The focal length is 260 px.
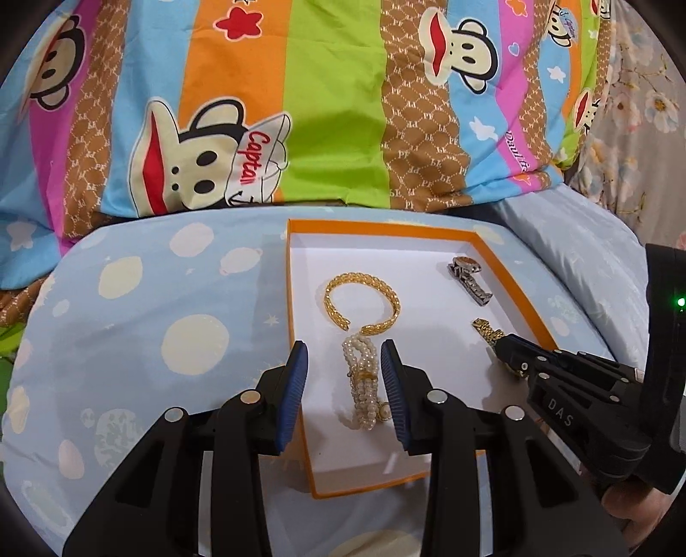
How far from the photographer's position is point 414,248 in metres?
0.266

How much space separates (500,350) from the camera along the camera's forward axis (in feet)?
0.569

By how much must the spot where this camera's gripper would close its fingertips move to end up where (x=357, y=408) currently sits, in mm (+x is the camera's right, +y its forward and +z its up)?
(9, 12, -43)

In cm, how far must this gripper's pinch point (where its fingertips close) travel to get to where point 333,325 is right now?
5.6

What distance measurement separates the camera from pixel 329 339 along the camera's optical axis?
0.581 feet

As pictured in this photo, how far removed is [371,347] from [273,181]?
0.782 ft

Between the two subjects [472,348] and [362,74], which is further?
[362,74]

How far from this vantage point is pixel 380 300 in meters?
0.210

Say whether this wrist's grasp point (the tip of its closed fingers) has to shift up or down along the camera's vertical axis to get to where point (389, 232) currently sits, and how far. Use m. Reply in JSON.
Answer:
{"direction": "up", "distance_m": 0.079}

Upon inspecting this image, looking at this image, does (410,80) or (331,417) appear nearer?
(331,417)

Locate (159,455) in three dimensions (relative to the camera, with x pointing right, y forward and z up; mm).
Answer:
(-52, 48, -51)

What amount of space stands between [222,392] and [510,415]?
148mm

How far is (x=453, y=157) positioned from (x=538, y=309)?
25.2 centimetres

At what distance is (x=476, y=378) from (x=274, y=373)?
0.153 metres

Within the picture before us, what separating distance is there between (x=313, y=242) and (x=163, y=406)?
0.184 meters

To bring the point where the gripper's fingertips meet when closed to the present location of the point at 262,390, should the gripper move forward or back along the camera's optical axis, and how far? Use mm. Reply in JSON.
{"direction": "back", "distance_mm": 47}

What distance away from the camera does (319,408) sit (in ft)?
0.463

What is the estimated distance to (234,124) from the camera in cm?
26.1

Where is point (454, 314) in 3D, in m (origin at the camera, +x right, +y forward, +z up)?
(0.098, 0.215, -0.032)

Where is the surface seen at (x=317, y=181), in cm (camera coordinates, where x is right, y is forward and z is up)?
(-3.4, 32.5, 12.5)

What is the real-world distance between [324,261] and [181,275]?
12.8cm

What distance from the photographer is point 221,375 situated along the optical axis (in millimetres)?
144

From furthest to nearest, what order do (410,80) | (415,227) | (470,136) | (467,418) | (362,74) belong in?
(470,136), (410,80), (362,74), (415,227), (467,418)

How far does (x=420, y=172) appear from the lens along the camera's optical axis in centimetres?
35.5

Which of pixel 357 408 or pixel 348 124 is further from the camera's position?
pixel 348 124

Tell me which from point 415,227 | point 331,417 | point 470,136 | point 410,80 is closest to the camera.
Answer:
point 331,417

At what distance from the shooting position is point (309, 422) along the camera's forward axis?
13.4cm
